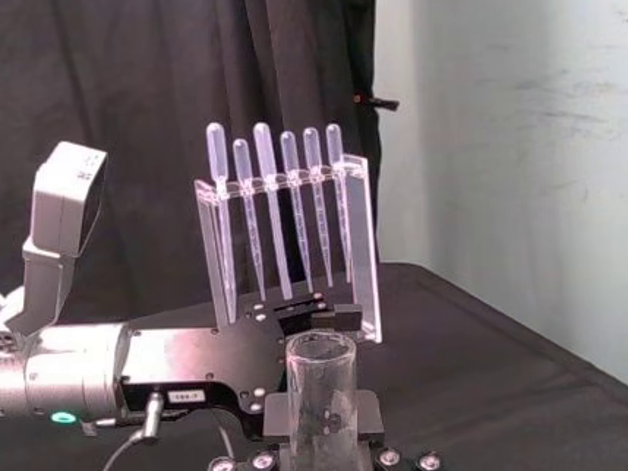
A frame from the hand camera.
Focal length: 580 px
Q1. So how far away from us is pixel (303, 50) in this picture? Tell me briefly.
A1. Maybe 0.894 m.

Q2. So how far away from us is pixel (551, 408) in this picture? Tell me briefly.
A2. Maybe 0.476 m.

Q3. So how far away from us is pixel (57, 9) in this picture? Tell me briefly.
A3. Maybe 1.082 m.

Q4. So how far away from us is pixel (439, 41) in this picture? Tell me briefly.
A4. Maybe 1.173 m.

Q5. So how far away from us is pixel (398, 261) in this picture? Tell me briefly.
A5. Maybe 1.595 m.

